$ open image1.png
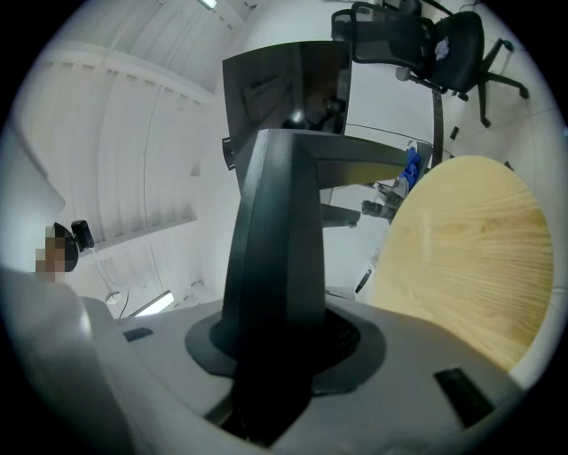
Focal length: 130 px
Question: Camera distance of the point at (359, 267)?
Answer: Depth: 45.3 inches.

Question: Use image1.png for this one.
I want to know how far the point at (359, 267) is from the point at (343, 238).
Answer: Around 13.2 inches, point to point.

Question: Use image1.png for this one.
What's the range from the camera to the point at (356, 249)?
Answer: 44.3 inches from the camera.

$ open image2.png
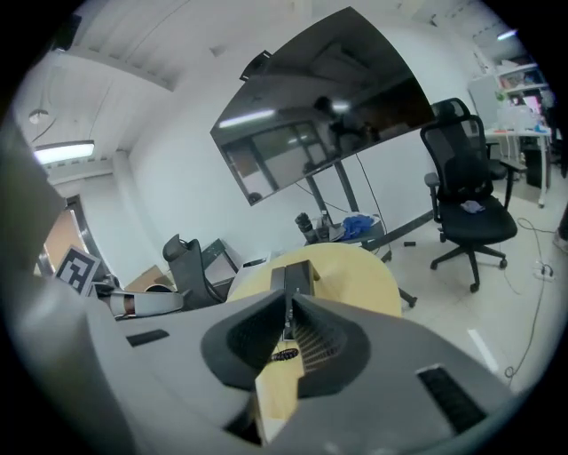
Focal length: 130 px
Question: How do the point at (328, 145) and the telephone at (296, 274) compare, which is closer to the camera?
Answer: The telephone at (296, 274).

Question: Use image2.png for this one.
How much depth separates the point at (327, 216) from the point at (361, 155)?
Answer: By about 7.2 inches.

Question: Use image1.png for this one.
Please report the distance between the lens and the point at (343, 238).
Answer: Maybe 44.9 inches.

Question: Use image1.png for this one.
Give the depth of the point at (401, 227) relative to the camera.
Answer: Somewhere near 15.0 inches.

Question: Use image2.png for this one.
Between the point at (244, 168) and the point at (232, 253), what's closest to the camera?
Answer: Closer: the point at (244, 168)

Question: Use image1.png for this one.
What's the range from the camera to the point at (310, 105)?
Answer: 19.1 inches.

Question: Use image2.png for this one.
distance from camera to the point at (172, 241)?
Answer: About 34.3 inches.

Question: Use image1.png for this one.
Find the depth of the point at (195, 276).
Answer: It's about 81.1 inches away.

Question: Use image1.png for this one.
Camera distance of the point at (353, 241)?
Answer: Roughly 44.0 inches from the viewpoint.

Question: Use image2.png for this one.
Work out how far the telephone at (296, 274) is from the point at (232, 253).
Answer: They're about 50.7 inches apart.

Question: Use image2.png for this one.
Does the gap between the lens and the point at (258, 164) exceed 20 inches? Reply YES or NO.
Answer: YES

